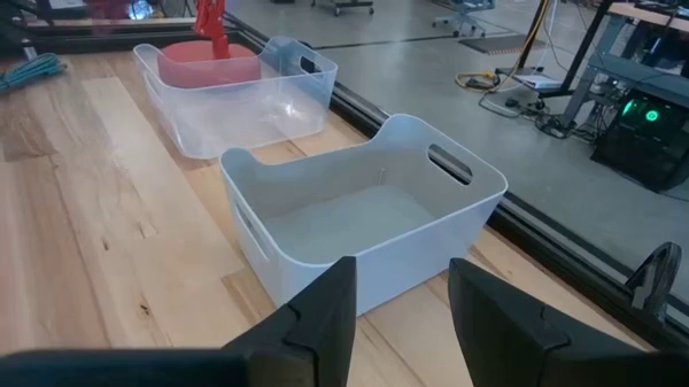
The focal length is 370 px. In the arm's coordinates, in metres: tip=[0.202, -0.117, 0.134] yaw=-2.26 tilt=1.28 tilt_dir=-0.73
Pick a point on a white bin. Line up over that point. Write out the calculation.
White bin: pixel (363, 201)
Spot straight below the gripper: below the image
Gap right in the image ≈ 0.006 m
Gap up in the image ≈ 0.232 m
Image right, in the arm's axes = (cos(yaw), sin(yaw)) = (cos(-2.26), sin(-2.26)) = (-0.636, -0.772)
Image up, in the arm's axes = (-sin(yaw), cos(yaw)) = (0.772, -0.636)
Move = gap right × image right + gap up × image up = 0.006 × (-0.636, -0.772) + 0.232 × (0.772, -0.636) = (0.175, -0.152) m
Target = tip + move = (0.202, -0.117) + (0.175, -0.152) = (0.377, -0.269) m
Distance to move = √(0.175² + (-0.152)²) = 0.232 m
Lined up already (within 0.02 m)? 0.232 ≥ 0.02, so no
